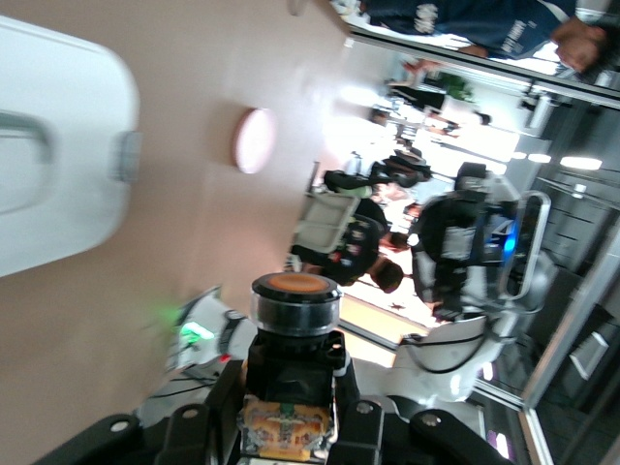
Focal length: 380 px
Question: Estimate the camera's range to pixel (181, 193).
Answer: Maybe 85 cm.

Question: Pixel (330, 24) vs the switch at pixel (294, 325): how much deeper into the scene is the first?
Answer: About 112 cm.

Question: What's the camera depth reading for pixel (141, 364)?
Answer: It's roughly 94 cm from the lens.

Question: Pixel (193, 107) and pixel (282, 357): which of them is farther from the lens?
Answer: Pixel (193, 107) is the more distant one.

Question: Say whether pixel (337, 29) is located less than 200 cm from the camera that shot this. Reply YES or NO.
Answer: YES

Question: Please determine how far apart the switch at pixel (294, 325) and pixel (330, 24) are.
Answer: Around 135 cm, point to point.

Question: Between pixel (337, 29) and pixel (181, 193), how far is it?
Answer: 89 cm

